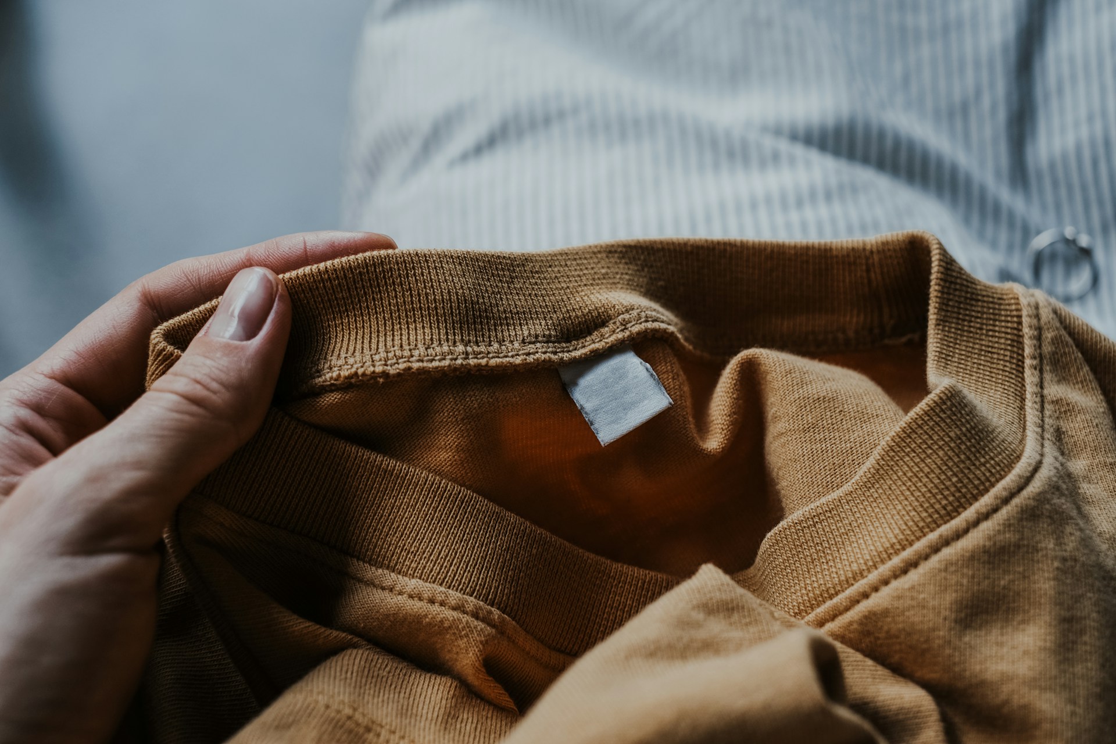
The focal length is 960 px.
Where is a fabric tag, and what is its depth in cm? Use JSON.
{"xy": [615, 392], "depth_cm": 21.0}
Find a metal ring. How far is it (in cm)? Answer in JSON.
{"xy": [1081, 252], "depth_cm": 27.2}
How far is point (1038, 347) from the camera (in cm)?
21.8
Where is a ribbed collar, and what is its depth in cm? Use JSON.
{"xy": [597, 319], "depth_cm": 21.7}
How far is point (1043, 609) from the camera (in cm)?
18.2
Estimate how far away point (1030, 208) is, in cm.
28.1
